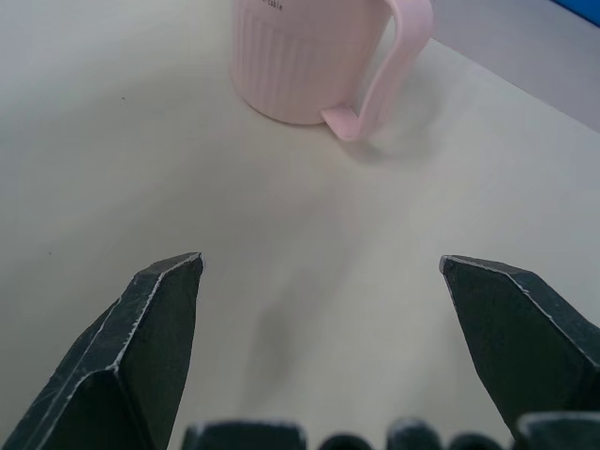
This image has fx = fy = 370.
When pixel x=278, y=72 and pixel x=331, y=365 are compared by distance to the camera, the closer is pixel x=331, y=365.
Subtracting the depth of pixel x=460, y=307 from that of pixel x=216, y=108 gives 12.0 cm.
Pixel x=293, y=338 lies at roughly 15.2 cm from the camera.
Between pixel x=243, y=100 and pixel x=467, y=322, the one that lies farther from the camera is pixel x=243, y=100.
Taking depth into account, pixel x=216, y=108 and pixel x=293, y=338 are 13.7 cm apart.
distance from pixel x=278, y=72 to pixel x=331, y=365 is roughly 13.7 cm
